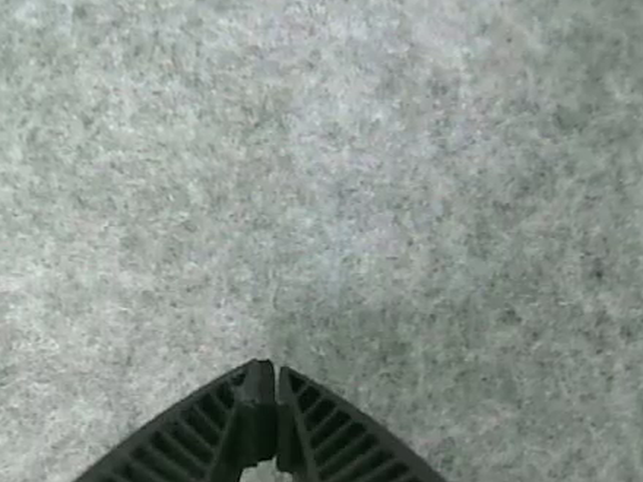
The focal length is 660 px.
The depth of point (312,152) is 141 millimetres.
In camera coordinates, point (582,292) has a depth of 134 millimetres.
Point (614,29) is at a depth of 141 millimetres.
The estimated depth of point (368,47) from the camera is 143 millimetres.
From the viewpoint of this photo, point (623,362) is 132 millimetres away.
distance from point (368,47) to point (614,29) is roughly 51 millimetres
